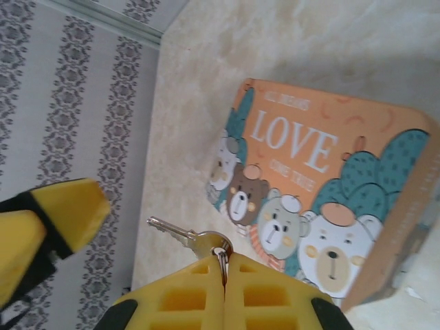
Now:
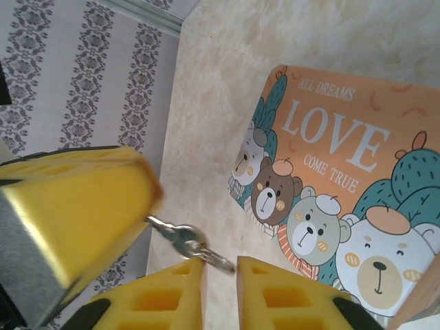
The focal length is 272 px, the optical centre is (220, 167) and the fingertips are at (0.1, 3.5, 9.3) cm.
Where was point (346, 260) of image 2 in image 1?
[306, 252]
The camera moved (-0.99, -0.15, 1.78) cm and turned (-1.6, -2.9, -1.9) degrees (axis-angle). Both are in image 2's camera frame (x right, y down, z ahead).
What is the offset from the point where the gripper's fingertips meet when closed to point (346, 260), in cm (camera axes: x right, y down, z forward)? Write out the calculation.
Same point in image 1: (306, 252)
Lens distortion: small
Corrected for the turn = (306, 252) rotated by (1.6, 2.9, 1.9) degrees = (318, 248)
Shift in x = 318 - 346 = -28 px
Pixels from centre = 318 - 220 = 98 px
Depth = (focal length · move right - pixels from centre · move ahead) / shift = (272 · (-0.99) - 98 · 1.78) / (-28) = (-269.28 - 174.44) / (-28) = -443.72 / (-28) = 15.8 cm
Right of the camera = (x - centre x) · depth / focal length = (346 - 220) · 15.8 / 272 = 7.3 cm
Down from the camera = (y - centre y) · depth / focal length = (260 - 167) · 15.8 / 272 = 5.4 cm
From the fingertips = (right, down, depth) - fingertips = (7.3, 5.4, 15.8) - (0.1, 3.5, 9.3) = (7.2, 1.9, 6.5) cm
If I closed now, would that point be between the fingertips? no
